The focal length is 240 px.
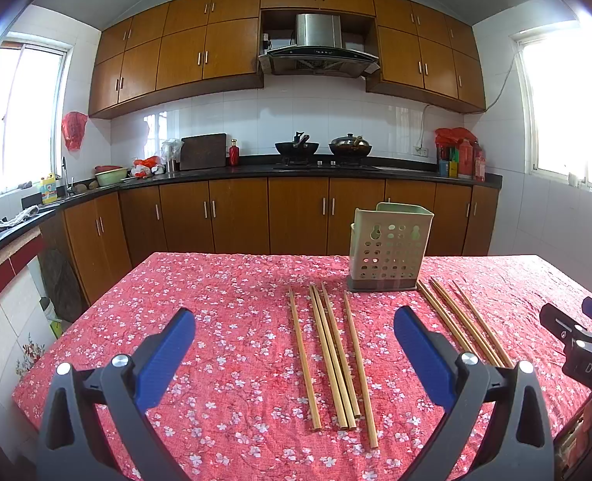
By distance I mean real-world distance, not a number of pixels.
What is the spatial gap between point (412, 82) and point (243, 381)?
2.036 meters

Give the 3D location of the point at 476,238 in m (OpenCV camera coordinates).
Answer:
(1.525, -0.023, 1.598)

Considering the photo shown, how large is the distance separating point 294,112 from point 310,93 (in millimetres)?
225

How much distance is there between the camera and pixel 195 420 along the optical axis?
163 mm

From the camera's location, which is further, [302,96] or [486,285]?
[302,96]

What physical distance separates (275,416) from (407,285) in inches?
12.39

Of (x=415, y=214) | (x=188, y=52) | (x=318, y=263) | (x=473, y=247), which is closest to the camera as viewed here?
(x=415, y=214)

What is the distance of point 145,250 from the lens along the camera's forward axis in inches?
61.12

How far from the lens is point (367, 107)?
1.781 meters

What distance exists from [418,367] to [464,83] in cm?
237.5

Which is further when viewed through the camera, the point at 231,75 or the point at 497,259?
the point at 231,75

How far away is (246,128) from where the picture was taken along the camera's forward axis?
1.819 metres

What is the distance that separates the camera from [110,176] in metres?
1.548

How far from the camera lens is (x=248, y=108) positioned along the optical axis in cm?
176.4

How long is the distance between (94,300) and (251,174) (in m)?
1.346

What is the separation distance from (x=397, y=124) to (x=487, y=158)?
92.3 centimetres

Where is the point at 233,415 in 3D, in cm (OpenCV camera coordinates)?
(-5.9, 16.5, 17.6)

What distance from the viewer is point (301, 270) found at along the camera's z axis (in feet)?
1.533

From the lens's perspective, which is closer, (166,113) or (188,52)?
(188,52)

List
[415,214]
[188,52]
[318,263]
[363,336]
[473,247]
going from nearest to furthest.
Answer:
[363,336] < [415,214] < [318,263] < [188,52] < [473,247]

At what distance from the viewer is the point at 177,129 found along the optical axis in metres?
1.788

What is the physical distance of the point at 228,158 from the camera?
6.127 feet

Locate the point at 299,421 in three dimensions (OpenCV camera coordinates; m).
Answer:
(0.003, 0.166, 0.173)
